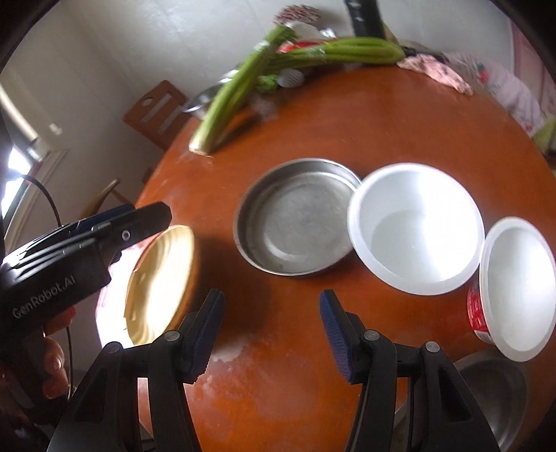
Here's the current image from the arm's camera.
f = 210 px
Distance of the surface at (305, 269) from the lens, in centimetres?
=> ~19.4 centimetres
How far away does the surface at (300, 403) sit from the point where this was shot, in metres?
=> ~0.137 metres
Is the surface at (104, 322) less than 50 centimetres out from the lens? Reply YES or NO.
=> YES
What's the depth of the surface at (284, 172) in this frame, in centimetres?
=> ~24.5 centimetres
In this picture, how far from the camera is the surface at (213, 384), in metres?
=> ~0.167 metres
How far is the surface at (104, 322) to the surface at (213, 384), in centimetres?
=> ~25.9 centimetres
